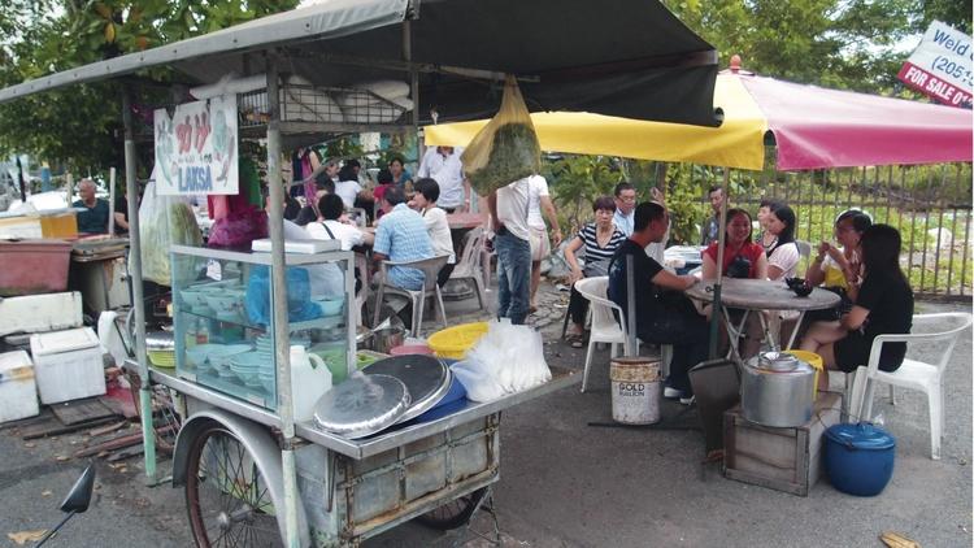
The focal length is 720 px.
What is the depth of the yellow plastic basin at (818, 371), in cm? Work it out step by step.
Edges: (787, 351), (816, 397)
Actual size ~ 32.6 cm
Size in the image = sqrt((816 - 787)**2 + (397 - 351)**2) = 54 px
Depth = focal length * actual size / size in the image = 720 * 32.6 / 54 = 434.7 cm
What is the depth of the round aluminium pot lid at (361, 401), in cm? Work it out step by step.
Edges: (322, 429), (402, 382)
Actual size ~ 34.8 cm
Size in the image = sqrt((402 - 322)**2 + (429 - 382)**2) = 93 px
Depth = focal length * actual size / size in the image = 720 * 34.8 / 93 = 269.4 cm
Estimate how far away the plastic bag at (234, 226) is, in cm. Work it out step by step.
Edges: (207, 245), (267, 219)
Actual size ~ 30.5 cm
Size in the image = sqrt((267 - 207)**2 + (245 - 219)**2) = 65 px
Depth = focal length * actual size / size in the image = 720 * 30.5 / 65 = 337.8 cm
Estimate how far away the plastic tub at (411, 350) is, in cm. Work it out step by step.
Edges: (390, 351), (432, 349)
Actual size ~ 21.0 cm
Size in the image = sqrt((432 - 390)**2 + (351 - 349)**2) = 42 px
Depth = focal length * actual size / size in the image = 720 * 21.0 / 42 = 360.0 cm
